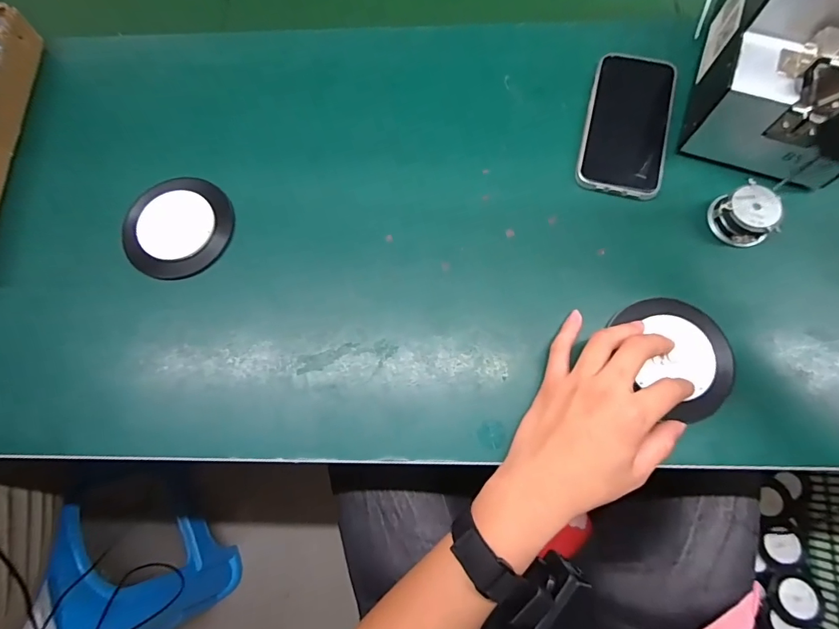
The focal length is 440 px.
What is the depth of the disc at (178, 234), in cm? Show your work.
Edges: (122, 228), (234, 228)
Real size parallel to the image plane ≈ 10.3 cm
Size in pixels = 234 − 122 = 112 px
Distance = focal length × real size / size in pixels = 440 × 10.3 / 112 = 40.5 cm
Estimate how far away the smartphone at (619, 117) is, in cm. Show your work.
Edges: (640, 57), (614, 194)
Real size parallel to the image plane ≈ 13.1 cm
Size in pixels = √((640 − 614)² + (194 − 57)²) = 139 px
Distance = focal length × real size / size in pixels = 440 × 13.1 / 139 = 41.5 cm
